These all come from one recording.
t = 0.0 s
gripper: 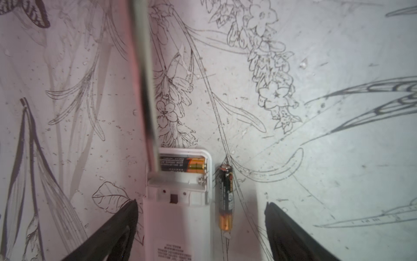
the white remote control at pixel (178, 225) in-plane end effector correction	Left by 2 cm, down by 2 cm
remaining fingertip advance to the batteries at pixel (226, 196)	1 cm
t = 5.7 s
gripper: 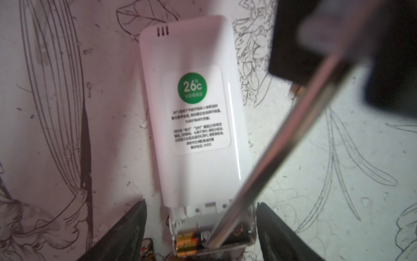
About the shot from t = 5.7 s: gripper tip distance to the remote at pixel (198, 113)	6 cm
